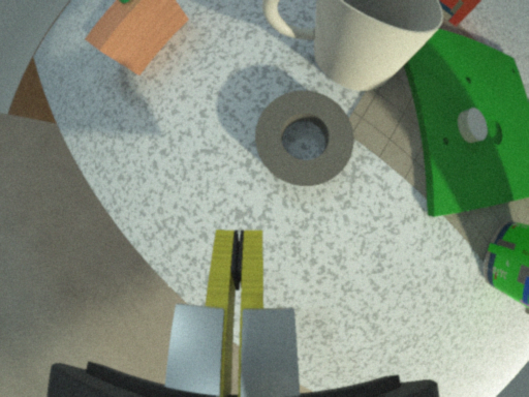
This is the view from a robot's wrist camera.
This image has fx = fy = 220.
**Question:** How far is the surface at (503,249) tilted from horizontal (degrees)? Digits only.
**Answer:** 90

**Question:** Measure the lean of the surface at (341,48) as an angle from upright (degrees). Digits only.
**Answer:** 1

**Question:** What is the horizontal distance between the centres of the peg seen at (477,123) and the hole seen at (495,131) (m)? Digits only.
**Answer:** 0.048

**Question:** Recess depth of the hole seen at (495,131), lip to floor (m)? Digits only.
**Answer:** 0.004

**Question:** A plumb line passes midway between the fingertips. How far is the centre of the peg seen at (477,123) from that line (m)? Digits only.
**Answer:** 0.204

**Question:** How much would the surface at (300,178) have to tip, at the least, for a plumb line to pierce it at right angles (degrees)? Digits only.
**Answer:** 0

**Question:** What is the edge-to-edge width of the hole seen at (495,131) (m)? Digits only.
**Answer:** 0.027

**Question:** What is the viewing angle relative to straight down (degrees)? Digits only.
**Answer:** 8

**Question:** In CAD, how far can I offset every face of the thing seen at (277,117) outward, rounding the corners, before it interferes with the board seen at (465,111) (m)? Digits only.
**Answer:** 0.068

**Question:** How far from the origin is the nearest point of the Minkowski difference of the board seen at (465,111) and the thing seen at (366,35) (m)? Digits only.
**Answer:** 0.012

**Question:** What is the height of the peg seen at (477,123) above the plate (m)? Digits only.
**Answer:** 0.014

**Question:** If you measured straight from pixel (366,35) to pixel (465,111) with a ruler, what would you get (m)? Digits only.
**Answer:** 0.125

